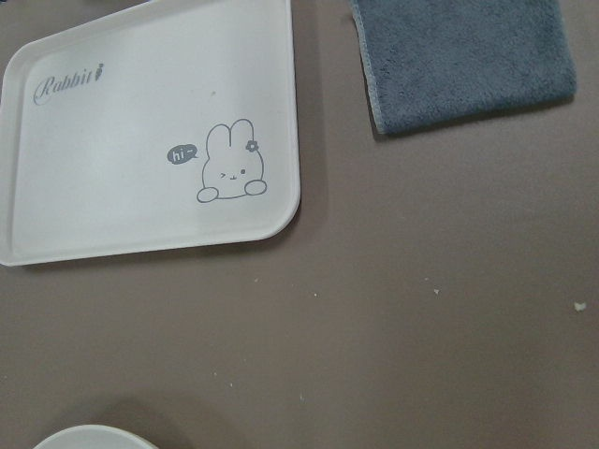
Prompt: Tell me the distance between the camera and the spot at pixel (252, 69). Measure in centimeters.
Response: 34.5cm.

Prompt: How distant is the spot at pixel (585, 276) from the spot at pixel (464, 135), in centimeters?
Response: 11.0cm.

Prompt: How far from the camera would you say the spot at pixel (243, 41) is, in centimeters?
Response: 35.2cm.

